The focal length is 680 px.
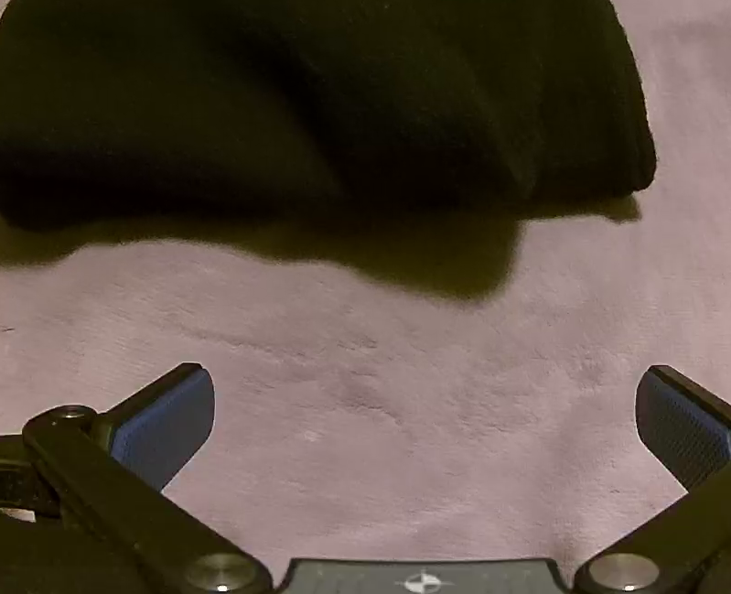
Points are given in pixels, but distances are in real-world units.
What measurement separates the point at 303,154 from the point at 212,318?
0.07 m

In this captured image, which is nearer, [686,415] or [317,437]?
[686,415]

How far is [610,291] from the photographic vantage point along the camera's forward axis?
0.26 metres

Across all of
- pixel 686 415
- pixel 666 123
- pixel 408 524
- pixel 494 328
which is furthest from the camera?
pixel 666 123

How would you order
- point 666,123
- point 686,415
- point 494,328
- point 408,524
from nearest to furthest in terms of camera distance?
point 686,415
point 408,524
point 494,328
point 666,123

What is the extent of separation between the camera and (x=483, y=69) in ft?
0.79

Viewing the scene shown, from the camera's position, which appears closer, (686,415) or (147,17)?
(686,415)

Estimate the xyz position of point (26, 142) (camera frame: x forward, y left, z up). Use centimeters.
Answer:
(24.6, 13.8, 5.8)

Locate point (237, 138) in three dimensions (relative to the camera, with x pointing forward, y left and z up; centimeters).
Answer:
(25.6, 5.0, 6.0)

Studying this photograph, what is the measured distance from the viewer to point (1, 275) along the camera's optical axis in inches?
10.93

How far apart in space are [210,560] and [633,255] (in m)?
0.24

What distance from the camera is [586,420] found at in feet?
0.77

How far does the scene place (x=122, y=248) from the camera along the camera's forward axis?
27.6cm

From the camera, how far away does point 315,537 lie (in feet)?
0.71

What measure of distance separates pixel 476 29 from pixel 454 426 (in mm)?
155

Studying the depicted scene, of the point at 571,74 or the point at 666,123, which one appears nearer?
the point at 571,74

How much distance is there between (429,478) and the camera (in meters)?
0.23

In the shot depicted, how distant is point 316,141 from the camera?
10.14 inches

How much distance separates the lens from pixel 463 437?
23.4 cm

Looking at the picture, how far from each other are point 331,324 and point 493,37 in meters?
0.13

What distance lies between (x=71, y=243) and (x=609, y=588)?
0.28m

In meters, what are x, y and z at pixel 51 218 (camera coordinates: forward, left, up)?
(0.280, 0.140, 0.031)

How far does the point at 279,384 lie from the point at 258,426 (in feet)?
0.06
